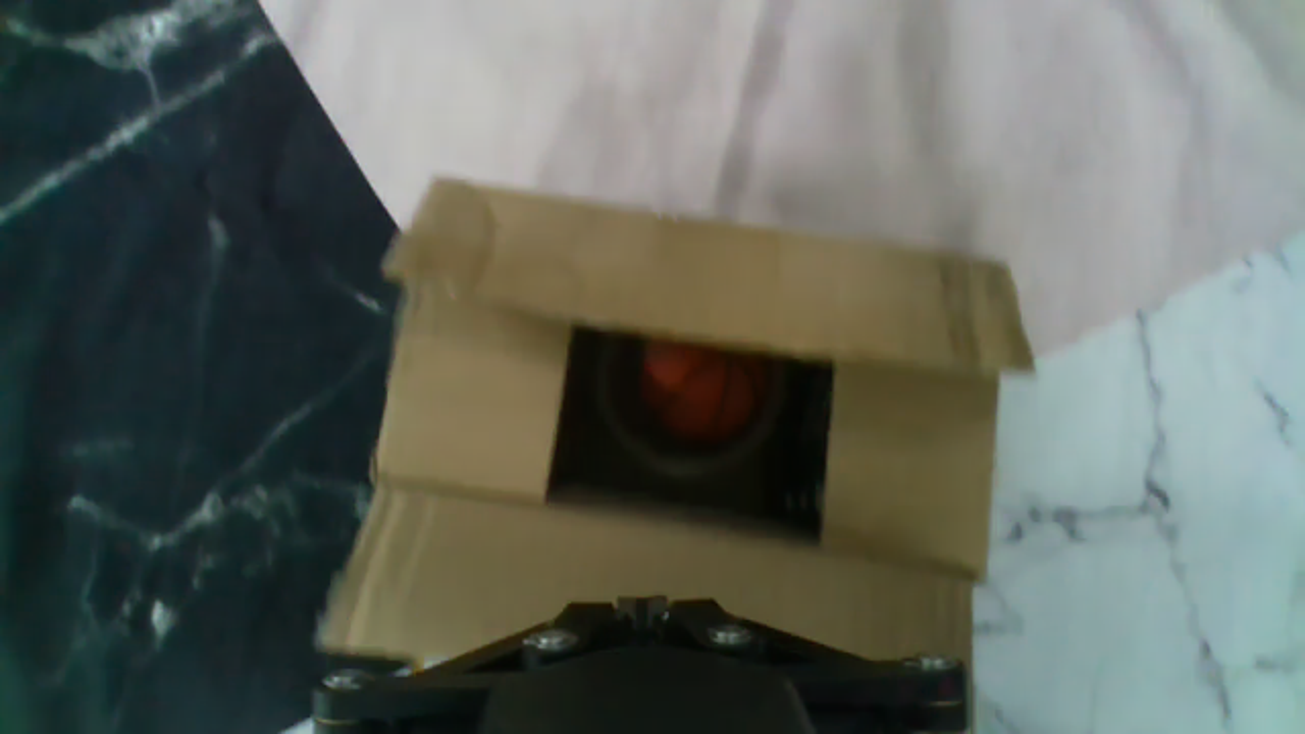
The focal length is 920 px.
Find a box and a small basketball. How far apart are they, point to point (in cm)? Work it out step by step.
Box: at (533, 272), depth ≈ 30.3 cm
Small basketball: at (704, 384), depth ≈ 40.1 cm
Offset in the image plane ≈ 7.3 cm
Depth offset = 40.1 - 30.3 = 9.8 cm
Distance = sqrt(offset in the image plane^2 + depth offset^2) = sqrt(7.3^2 + 9.8^2) = 12.2 cm
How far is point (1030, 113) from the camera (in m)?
0.46
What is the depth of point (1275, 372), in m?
0.45
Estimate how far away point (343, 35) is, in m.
0.47
